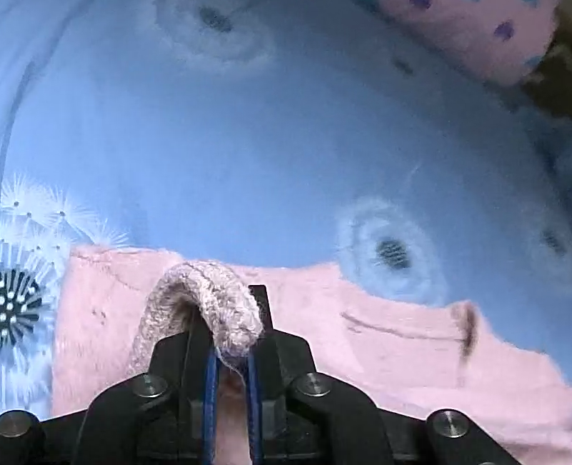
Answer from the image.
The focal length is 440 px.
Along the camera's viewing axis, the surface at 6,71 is 280 millimeters out.
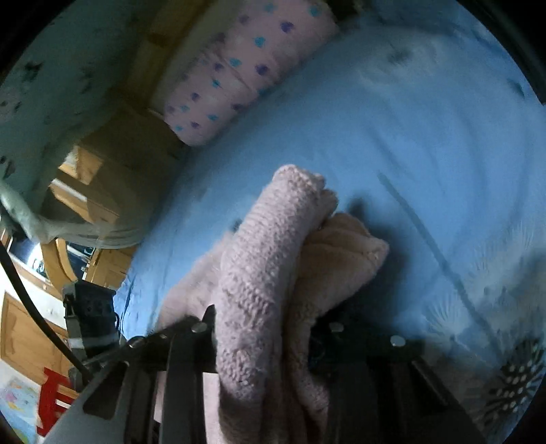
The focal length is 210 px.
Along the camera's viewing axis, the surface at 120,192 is 1068 millimeters out.
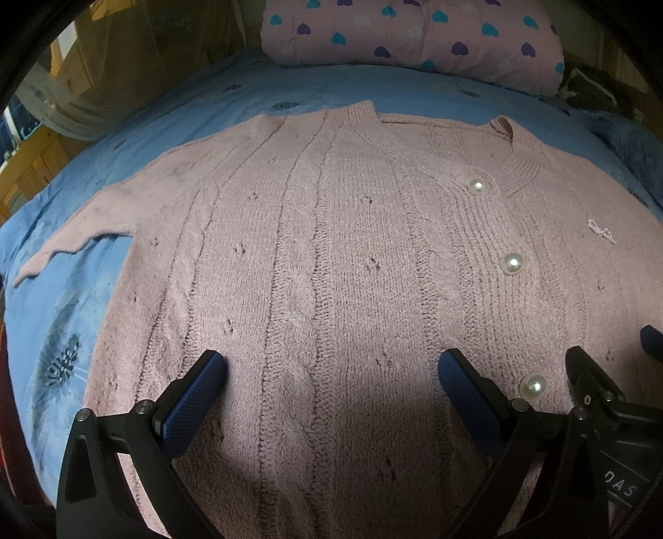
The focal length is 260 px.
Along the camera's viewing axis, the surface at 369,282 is 120 millimeters out.
